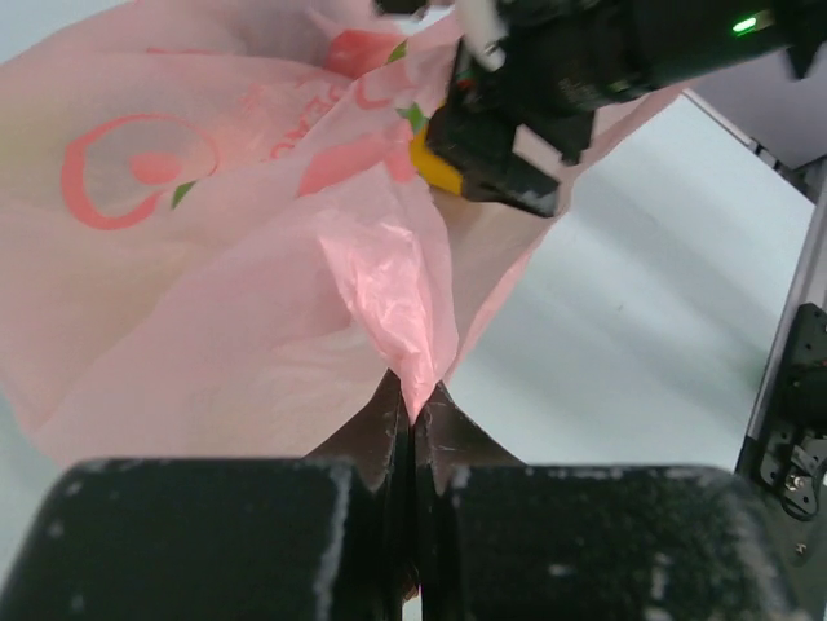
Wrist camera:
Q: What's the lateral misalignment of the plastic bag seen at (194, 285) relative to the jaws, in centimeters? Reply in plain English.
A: The arm's lateral step to align the jaws with the plastic bag seen at (194, 285) is 12.9 centimeters left.
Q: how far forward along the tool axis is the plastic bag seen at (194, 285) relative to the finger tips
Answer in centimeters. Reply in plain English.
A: Moving straight along its axis, the tool tip reaches the level of the plastic bag seen at (194, 285) after 11.8 centimeters.
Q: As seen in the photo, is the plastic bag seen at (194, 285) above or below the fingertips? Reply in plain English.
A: In the photo, the plastic bag seen at (194, 285) is above the fingertips.
